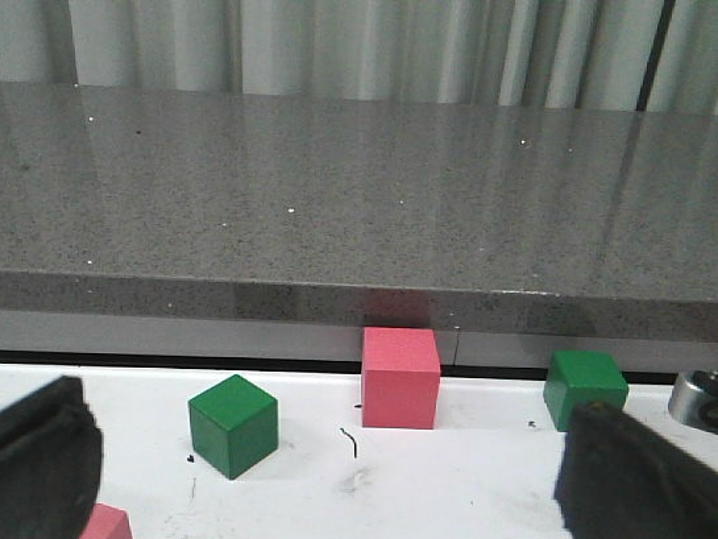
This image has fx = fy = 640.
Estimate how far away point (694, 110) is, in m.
1.120
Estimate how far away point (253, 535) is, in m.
0.439
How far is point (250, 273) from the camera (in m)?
0.557
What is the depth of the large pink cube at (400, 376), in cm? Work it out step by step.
True size ≈ 8.2 cm
Edge pixels: (398, 428), (402, 329)
Size in the image = sqrt((402 - 398)^2 + (428 - 329)^2) = 99 px
Depth = focal length * true size / size in the image = 640 * 8.2 / 99 = 53.0 cm
